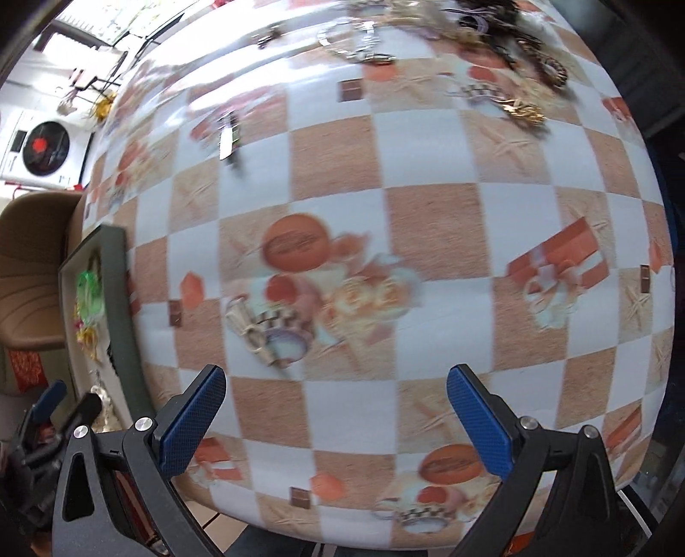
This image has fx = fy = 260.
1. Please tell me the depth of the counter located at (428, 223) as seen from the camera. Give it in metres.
0.159 metres.
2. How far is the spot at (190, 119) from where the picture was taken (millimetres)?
208 millimetres.
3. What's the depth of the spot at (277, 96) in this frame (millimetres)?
182 millimetres.
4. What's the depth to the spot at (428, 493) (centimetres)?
15.9 centimetres.
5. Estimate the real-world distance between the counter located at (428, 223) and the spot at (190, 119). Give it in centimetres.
26.5 centimetres.
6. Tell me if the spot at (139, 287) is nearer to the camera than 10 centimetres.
No.
